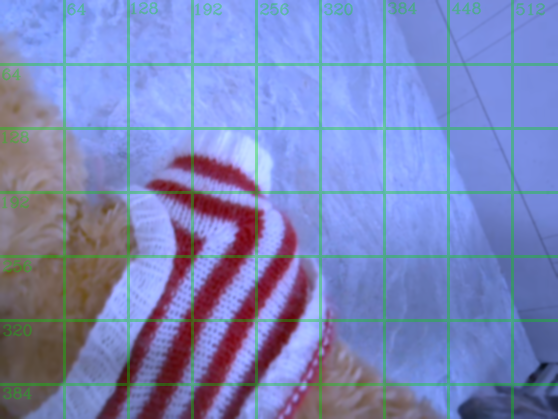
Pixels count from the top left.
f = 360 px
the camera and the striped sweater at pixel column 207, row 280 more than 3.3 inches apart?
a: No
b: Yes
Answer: b: Yes
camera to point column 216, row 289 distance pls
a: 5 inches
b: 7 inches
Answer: a: 5 inches
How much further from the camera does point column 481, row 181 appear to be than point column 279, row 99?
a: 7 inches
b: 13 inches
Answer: b: 13 inches
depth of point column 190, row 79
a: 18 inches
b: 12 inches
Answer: b: 12 inches
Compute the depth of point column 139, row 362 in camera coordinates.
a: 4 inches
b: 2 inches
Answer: a: 4 inches
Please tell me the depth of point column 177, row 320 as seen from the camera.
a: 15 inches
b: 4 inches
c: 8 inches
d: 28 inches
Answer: b: 4 inches
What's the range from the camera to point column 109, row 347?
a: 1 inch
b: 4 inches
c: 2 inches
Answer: b: 4 inches
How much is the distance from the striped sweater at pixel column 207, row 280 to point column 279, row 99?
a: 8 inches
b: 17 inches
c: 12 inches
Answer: c: 12 inches
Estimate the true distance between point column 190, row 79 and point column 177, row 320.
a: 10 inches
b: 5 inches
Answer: a: 10 inches
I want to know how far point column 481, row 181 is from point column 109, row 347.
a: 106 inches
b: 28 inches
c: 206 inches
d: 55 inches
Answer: b: 28 inches
